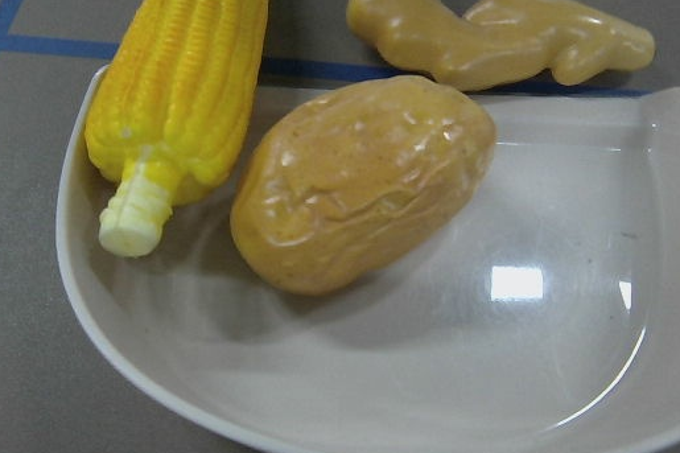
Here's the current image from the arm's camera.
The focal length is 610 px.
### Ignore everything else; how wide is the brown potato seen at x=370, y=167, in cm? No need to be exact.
Close to 6 cm.

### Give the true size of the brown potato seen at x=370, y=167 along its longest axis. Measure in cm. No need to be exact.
That's around 9 cm.

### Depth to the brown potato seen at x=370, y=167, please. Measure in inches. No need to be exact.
About 7 in from the camera.

